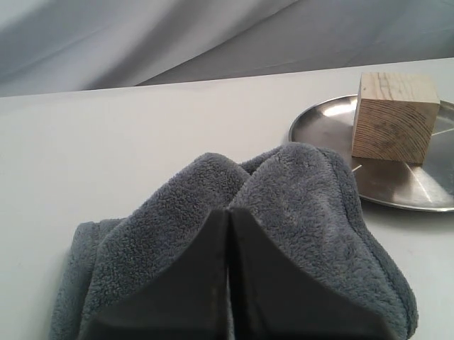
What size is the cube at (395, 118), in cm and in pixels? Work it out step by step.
Real size ≈ 10.4 cm
Edges: (391, 160), (401, 74)
Apparent size = √((401 − 391)² + (160 − 74)²) = 87 px
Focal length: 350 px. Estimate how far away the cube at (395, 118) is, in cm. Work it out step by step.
Distance from the camera = focal length × real size ÷ apparent size = 350 × 10.4 ÷ 87 = 41.8 cm
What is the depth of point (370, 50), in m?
1.010
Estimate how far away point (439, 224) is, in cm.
32.8
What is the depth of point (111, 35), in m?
0.928
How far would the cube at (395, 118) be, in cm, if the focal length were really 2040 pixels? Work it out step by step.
Distance from the camera = focal length × real size ÷ apparent size = 2040 × 10.4 ÷ 87 = 243.9 cm
